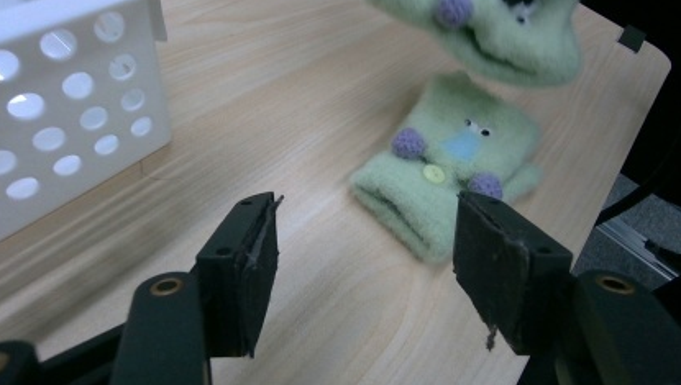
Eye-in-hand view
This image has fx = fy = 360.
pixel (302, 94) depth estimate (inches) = 8.2
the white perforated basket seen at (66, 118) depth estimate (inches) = 4.5
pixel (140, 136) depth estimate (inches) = 5.8
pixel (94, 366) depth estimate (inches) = 2.4
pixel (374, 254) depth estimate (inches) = 6.4
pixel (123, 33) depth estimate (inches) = 4.3
